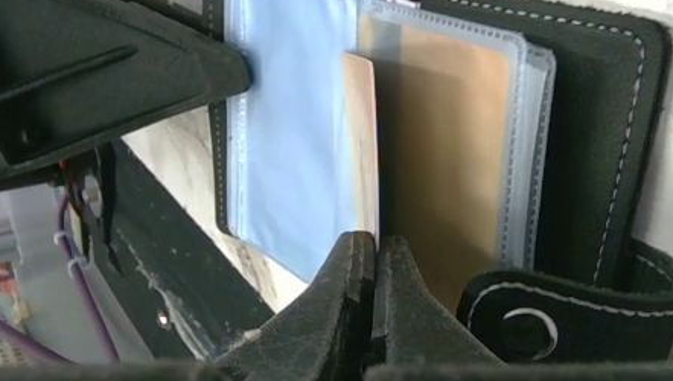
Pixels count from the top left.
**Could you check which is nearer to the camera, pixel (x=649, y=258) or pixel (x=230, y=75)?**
pixel (x=649, y=258)

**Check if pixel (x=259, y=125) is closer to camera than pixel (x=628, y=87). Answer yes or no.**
no

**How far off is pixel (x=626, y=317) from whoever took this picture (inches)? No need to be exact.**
about 4 inches

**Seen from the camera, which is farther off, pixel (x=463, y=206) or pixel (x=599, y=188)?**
pixel (x=463, y=206)

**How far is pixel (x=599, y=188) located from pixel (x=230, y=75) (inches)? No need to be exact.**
about 5 inches

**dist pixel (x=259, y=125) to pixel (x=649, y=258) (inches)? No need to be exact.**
about 5 inches

